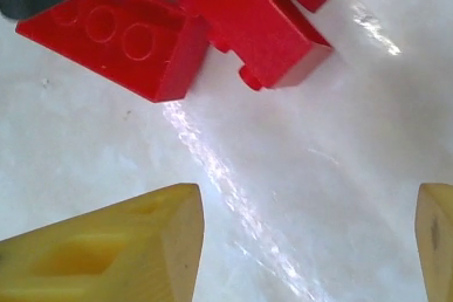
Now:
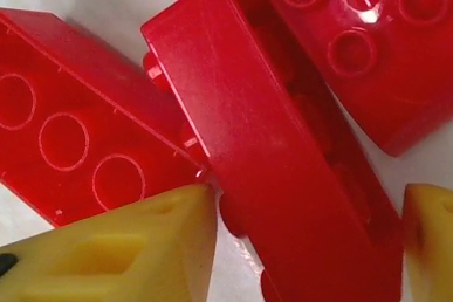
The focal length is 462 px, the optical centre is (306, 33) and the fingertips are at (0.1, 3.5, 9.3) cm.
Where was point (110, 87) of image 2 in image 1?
out of view
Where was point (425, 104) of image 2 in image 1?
out of view
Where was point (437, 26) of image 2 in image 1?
out of view
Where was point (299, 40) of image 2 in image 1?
out of view
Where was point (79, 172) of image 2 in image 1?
[112, 40]
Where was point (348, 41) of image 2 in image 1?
out of view
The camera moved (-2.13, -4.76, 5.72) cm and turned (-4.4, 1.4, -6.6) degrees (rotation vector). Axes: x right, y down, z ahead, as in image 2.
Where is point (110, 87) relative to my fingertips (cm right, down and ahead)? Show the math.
Match in image 1: out of view, so can't triangulate
Depth ≈ 10.0 cm
Right of the camera = (x - centre x) * depth / focal length = (110 - 306) * 10.0 / 462 = -4.2 cm
Down from the camera = (y - centre y) * depth / focal length = (87 - 33) * 10.0 / 462 = 1.2 cm
Offset = (right, down, depth) - fingertips = (-4.2, 1.2, 10.0) - (0.1, 3.5, 9.3) = (-4.3, -2.3, 0.7) cm
If I closed now, would that point be between the fingertips? no
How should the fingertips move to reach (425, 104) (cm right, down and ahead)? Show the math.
Match in image 1: out of view, so can't triangulate
Depth ≈ 8.9 cm
Right of the camera = (x - centre x) * depth / focal length = (425 - 306) * 8.9 / 462 = 2.3 cm
Down from the camera = (y - centre y) * depth / focal length = (104 - 33) * 8.9 / 462 = 1.4 cm
Offset = (right, down, depth) - fingertips = (2.3, 1.4, 8.9) - (0.1, 3.5, 9.3) = (2.2, -2.1, -0.4) cm
If I closed now, would that point be between the fingertips? no
